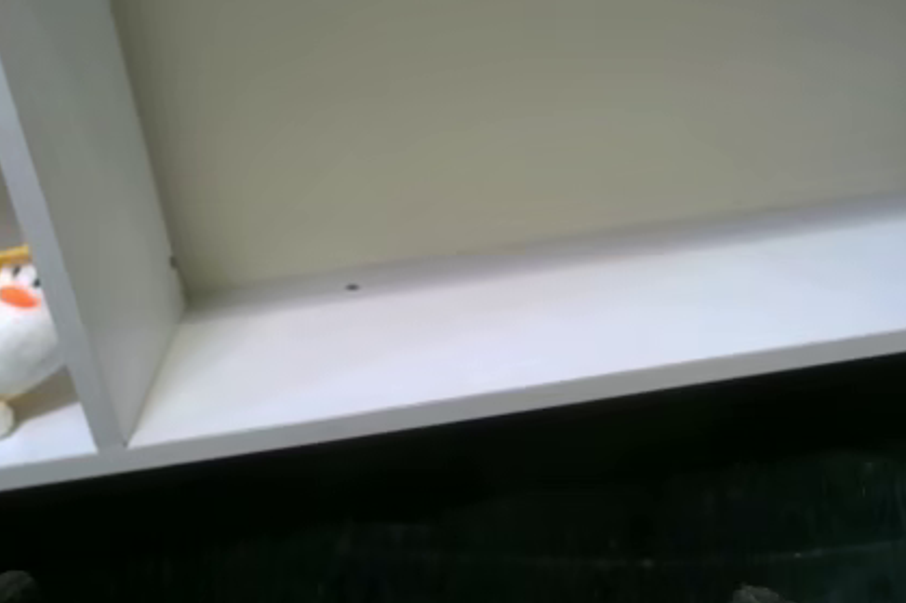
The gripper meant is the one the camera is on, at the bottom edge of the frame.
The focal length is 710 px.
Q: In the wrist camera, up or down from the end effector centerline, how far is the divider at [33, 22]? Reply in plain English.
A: Looking through the wrist camera, the vertical separation between the gripper's forward line and the divider at [33, 22] is 6.5 centimetres up.
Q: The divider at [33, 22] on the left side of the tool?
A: Yes
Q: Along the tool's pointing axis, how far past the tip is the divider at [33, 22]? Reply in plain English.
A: The approach depth from the fingertips to the divider at [33, 22] is about 21.9 centimetres.
